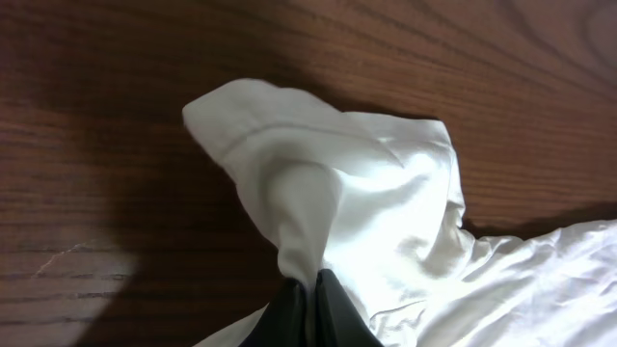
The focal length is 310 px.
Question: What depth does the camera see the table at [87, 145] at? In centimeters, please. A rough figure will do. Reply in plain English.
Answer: The estimated depth of the table at [87, 145] from the camera is 12 centimeters.

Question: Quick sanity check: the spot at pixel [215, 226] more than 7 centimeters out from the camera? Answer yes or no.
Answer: yes

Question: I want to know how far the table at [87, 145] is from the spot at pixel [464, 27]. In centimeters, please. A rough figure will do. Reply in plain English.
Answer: As the crow flies, the table at [87, 145] to the spot at pixel [464, 27] is 22 centimeters.

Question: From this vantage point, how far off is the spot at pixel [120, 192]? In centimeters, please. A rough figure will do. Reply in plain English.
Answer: Looking through the camera, the spot at pixel [120, 192] is about 13 centimeters away.

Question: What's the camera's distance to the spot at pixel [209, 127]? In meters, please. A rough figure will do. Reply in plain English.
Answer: Along the camera's viewing axis, the spot at pixel [209, 127] is 0.14 meters out.

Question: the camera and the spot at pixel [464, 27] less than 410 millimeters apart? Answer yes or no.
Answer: yes

